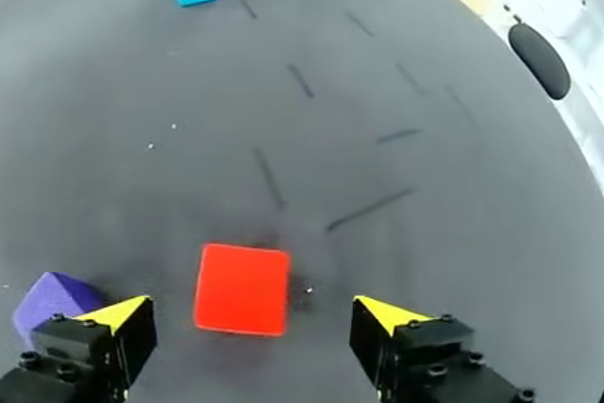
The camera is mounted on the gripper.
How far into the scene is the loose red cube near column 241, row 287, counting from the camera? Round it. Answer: 10 cm.
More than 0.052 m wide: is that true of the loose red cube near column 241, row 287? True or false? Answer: False.
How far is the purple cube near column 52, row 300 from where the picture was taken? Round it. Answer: 9 cm.
